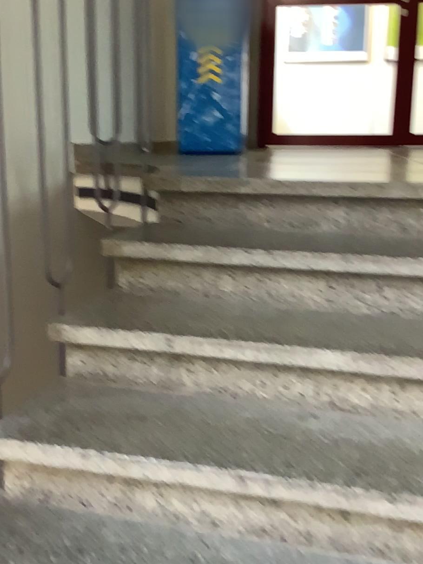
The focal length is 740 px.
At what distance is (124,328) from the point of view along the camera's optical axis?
181cm

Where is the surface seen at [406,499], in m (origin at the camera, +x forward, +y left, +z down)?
(1.36, -0.36, 0.40)

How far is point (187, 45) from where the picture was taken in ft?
13.7

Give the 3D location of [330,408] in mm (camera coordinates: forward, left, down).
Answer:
(1672, -267, 285)

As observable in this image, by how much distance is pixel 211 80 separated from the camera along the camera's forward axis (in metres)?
4.11

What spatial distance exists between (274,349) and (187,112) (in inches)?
112

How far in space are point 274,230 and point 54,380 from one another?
0.77 m

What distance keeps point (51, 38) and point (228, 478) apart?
6.38ft

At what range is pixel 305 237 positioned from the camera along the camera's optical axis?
6.93 ft

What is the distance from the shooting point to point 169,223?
2.29m

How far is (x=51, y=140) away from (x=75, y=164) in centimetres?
34

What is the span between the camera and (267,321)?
1.84m

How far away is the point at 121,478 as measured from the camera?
1.52 meters

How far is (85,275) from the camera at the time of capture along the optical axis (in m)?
2.84

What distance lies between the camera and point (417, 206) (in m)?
2.15

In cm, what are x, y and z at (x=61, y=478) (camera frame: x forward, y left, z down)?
(160, 33, 43)

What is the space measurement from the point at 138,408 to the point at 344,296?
24.1 inches
